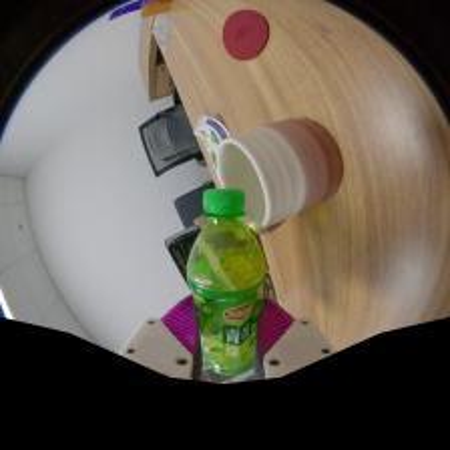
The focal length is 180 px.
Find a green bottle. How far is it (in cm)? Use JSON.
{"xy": [228, 282], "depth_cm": 9.3}
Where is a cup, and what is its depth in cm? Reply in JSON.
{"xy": [272, 167], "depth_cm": 9.6}
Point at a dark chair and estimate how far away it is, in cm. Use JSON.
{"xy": [171, 139], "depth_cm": 91.2}
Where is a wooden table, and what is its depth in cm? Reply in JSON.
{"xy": [302, 91], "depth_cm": 10.7}
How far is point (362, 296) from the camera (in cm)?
13.7
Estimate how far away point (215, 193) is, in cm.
9.8
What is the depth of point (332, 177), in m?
0.116
